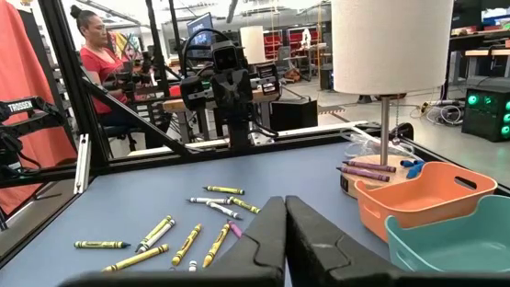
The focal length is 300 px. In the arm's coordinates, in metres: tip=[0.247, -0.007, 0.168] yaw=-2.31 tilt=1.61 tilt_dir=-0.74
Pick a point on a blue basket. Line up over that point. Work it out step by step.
Blue basket: at (491, 240)
Going straight down, the gripper lands: below the image
Error right in the image: about 0.235 m
Error up in the image: about 0.190 m
Image right, in the arm's axes = (cos(yaw), sin(yaw)) = (cos(-2.31), sin(-2.31)) = (-0.674, -0.739)
Image up, in the arm's axes = (-sin(yaw), cos(yaw)) = (0.739, -0.674)
Move = error right * image right + error up * image up = 0.235 * (-0.674, -0.739) + 0.190 * (0.739, -0.674) = (-0.018, -0.302) m
Target = tip + move = (0.247, -0.007) + (-0.018, -0.302) = (0.229, -0.309) m
Distance to move = sqrt((-0.018)^2 + (-0.302)^2) = 0.303 m
Lined up before moving (within 0.02 m)? 0.303 >= 0.02, so no
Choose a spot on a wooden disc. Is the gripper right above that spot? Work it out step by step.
Wooden disc: at (345, 182)
Going straight down, the gripper lands: below the image
Error right in the image: about 0.123 m
Error up in the image: about 0.364 m
Image right, in the arm's axes = (cos(yaw), sin(yaw)) = (cos(-2.31), sin(-2.31)) = (-0.674, -0.739)
Image up, in the arm's axes = (-sin(yaw), cos(yaw)) = (0.739, -0.674)
Move = error right * image right + error up * image up = 0.123 * (-0.674, -0.739) + 0.364 * (0.739, -0.674) = (0.186, -0.336) m
Target = tip + move = (0.247, -0.007) + (0.186, -0.336) = (0.433, -0.343) m
Distance to move = sqrt(0.186^2 + (-0.336)^2) = 0.384 m
Lined up (within 0.02 m)? 0.384 >= 0.02, so no
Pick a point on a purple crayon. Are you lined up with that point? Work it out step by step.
Purple crayon: at (367, 174)
Going straight down, the gripper lands: below the image
Error right in the image: about 0.152 m
Error up in the image: about 0.347 m
Image right, in the arm's axes = (cos(yaw), sin(yaw)) = (cos(-2.31), sin(-2.31)) = (-0.674, -0.739)
Image up, in the arm's axes = (-sin(yaw), cos(yaw)) = (0.739, -0.674)
Move = error right * image right + error up * image up = 0.152 * (-0.674, -0.739) + 0.347 * (0.739, -0.674) = (0.154, -0.346) m
Target = tip + move = (0.247, -0.007) + (0.154, -0.346) = (0.401, -0.353) m
Distance to move = sqrt(0.154^2 + (-0.346)^2) = 0.379 m
Lined up (within 0.02 m)? 0.379 >= 0.02, so no
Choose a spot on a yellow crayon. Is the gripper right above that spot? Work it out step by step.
Yellow crayon: at (180, 253)
Going straight down, the gripper lands: below the image
Error right in the image: about -0.128 m
Error up in the image: about 0.232 m
Image right, in the arm's axes = (cos(yaw), sin(yaw)) = (cos(-2.31), sin(-2.31)) = (-0.674, -0.739)
Image up, in the arm's axes = (-sin(yaw), cos(yaw)) = (0.739, -0.674)
Move = error right * image right + error up * image up = -0.128 * (-0.674, -0.739) + 0.232 * (0.739, -0.674) = (0.258, -0.062) m
Target = tip + move = (0.247, -0.007) + (0.258, -0.062) = (0.505, -0.069) m
Distance to move = sqrt(0.258^2 + (-0.062)^2) = 0.265 m
Lined up (within 0.02 m)? 0.265 >= 0.02, so no
